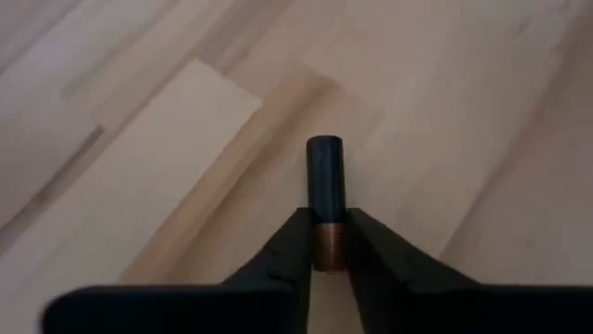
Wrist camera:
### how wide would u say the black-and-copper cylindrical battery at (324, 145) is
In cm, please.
1.3 centimeters

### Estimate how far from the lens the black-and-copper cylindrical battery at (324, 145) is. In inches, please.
4.3 inches

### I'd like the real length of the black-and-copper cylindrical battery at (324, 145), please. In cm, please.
4.7 centimeters

